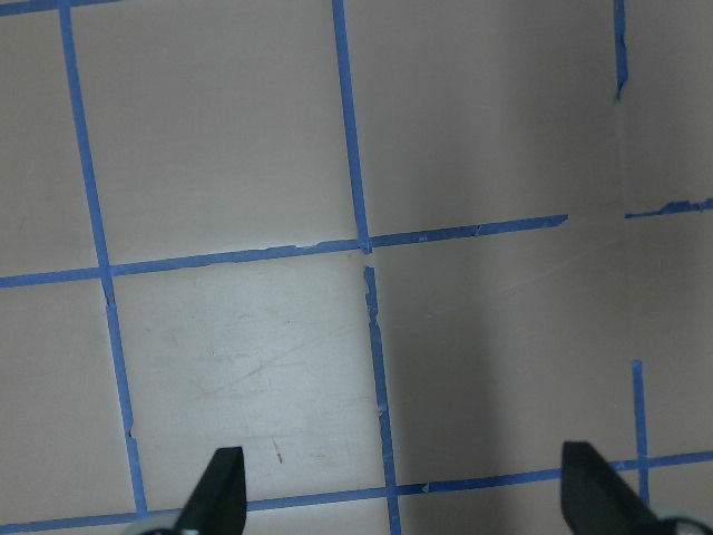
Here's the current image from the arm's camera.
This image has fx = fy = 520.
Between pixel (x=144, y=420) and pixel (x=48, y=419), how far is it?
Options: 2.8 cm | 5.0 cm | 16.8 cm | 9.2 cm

9.2 cm

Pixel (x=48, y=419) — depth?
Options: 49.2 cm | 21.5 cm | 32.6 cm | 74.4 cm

49.2 cm

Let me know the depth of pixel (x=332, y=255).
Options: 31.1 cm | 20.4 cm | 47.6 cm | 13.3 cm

47.6 cm

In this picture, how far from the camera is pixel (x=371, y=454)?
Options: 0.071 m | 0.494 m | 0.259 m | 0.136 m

0.494 m

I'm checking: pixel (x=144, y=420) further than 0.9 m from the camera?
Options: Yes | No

No

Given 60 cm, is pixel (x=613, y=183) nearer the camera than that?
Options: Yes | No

Yes

